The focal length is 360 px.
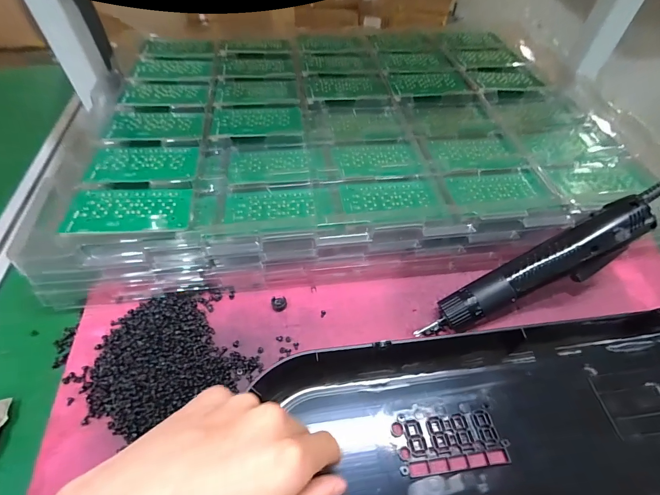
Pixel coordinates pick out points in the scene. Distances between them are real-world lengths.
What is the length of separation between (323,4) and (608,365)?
2.17 metres

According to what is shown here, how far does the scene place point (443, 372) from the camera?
1.028ft

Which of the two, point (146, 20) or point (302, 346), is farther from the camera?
point (146, 20)

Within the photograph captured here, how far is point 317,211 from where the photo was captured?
0.36m

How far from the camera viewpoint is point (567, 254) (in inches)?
12.28

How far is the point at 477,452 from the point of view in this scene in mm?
276

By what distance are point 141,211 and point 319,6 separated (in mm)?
2042

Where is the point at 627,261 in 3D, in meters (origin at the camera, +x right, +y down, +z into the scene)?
(0.325, 0.015, 0.392)

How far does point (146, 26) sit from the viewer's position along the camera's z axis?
2.864 ft

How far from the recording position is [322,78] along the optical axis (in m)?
0.50

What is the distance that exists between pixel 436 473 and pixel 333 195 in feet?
0.85

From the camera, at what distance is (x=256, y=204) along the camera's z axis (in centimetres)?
36.3

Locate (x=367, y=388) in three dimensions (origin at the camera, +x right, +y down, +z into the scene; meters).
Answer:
(0.032, 0.120, 0.301)

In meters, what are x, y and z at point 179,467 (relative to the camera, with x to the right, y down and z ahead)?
(-0.070, 0.102, 0.164)

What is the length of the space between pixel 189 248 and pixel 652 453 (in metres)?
0.41

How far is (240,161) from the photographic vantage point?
0.40 meters

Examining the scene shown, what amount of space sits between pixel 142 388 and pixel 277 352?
111 millimetres

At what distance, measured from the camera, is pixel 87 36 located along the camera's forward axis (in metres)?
0.47

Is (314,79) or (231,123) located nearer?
(231,123)

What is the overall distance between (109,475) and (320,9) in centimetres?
225.3

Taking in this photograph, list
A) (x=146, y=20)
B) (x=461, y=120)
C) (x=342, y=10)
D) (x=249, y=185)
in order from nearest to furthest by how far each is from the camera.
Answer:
(x=249, y=185) → (x=461, y=120) → (x=146, y=20) → (x=342, y=10)

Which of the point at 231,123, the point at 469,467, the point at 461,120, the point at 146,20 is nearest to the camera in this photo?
the point at 469,467

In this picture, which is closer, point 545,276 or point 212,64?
point 545,276
